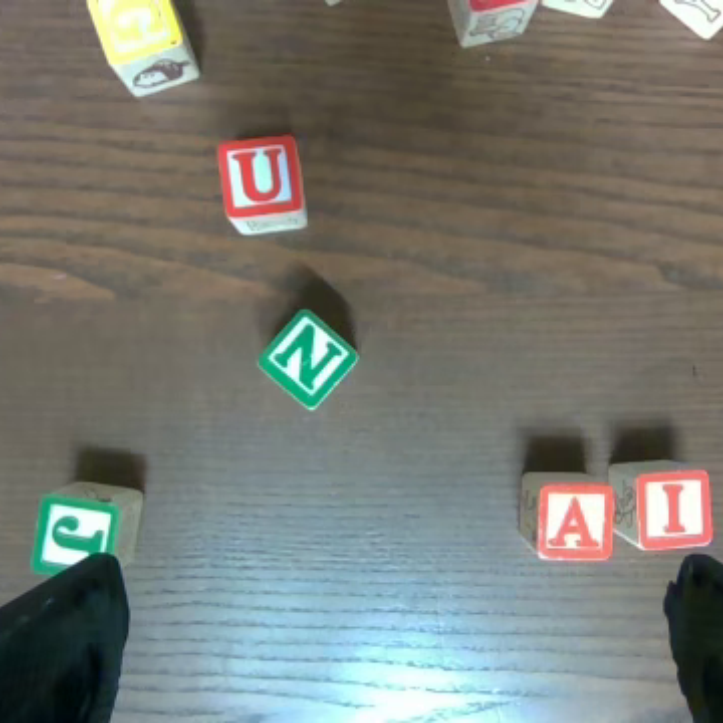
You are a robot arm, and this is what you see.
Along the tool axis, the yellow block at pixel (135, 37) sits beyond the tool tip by 20.8 centimetres.
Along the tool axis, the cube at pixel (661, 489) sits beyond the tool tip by 14.1 centimetres.
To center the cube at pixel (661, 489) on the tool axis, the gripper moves 10.8 centimetres right and 8.8 centimetres down.
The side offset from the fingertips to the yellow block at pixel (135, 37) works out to 9.9 centimetres left.
